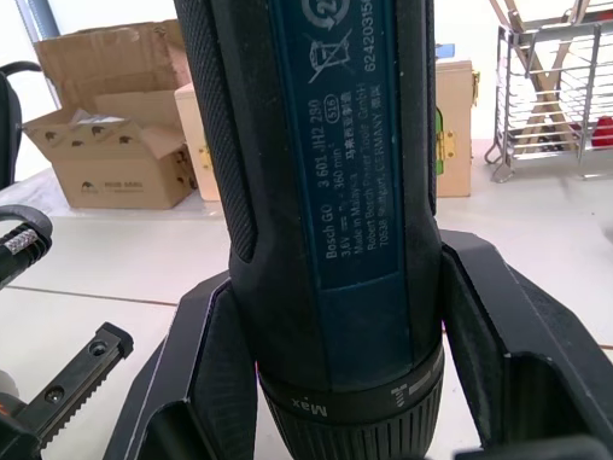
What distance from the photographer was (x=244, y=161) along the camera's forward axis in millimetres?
67

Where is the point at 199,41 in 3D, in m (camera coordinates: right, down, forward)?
(-0.014, -0.025, 0.064)

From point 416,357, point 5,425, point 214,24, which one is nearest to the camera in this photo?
point 214,24

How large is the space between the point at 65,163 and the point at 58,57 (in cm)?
14.9

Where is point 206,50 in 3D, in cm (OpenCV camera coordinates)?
(-1.3, -2.4, 6.3)

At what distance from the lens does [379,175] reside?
0.216 feet

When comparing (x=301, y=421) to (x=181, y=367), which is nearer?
(x=181, y=367)

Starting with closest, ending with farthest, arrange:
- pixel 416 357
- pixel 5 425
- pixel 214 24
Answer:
1. pixel 214 24
2. pixel 416 357
3. pixel 5 425

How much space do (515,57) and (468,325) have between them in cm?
43.7

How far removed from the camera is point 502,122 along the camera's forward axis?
1.522 feet

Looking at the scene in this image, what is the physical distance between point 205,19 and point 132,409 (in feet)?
0.17

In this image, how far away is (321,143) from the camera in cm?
6.3

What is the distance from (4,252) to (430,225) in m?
0.13

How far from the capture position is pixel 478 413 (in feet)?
0.23

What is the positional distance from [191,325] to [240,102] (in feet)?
0.11

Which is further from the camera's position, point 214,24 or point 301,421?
point 301,421

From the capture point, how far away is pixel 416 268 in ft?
0.25

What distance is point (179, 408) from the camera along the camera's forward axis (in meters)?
0.06

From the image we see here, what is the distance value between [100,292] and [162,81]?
0.31 m

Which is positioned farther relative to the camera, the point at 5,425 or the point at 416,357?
the point at 5,425

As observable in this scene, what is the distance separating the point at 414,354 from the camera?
8.1 centimetres

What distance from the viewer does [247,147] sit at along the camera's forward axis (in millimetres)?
65

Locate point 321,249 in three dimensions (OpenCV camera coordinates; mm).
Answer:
(2, 3, 68)
